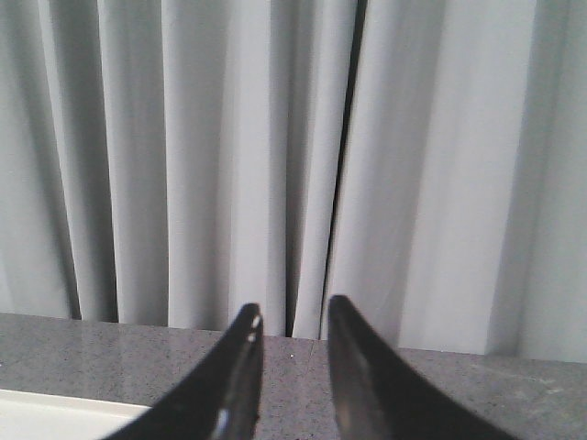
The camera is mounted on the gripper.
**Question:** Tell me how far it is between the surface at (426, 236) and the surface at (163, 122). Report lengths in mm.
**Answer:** It's about 423 mm.

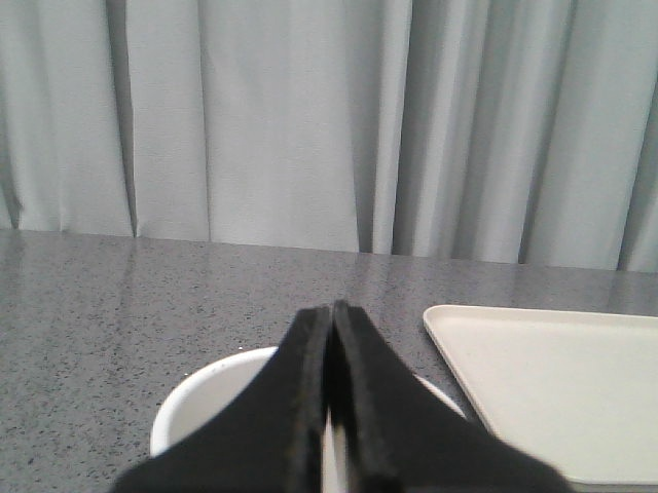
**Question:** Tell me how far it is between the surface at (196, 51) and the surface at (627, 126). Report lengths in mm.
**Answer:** It's about 536 mm.

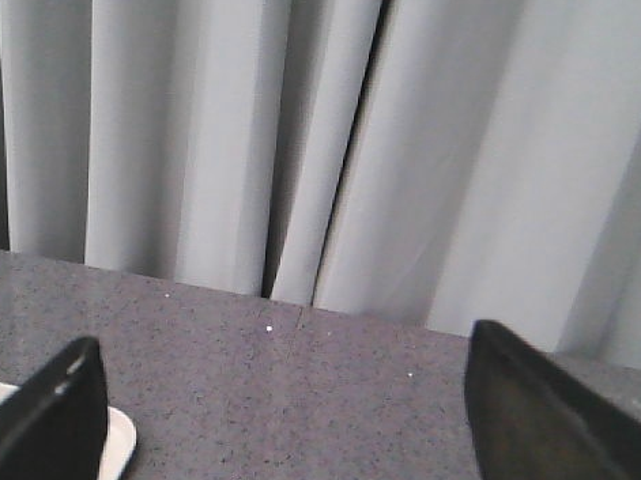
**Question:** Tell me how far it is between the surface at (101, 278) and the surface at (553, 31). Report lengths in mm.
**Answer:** It's about 475 mm.

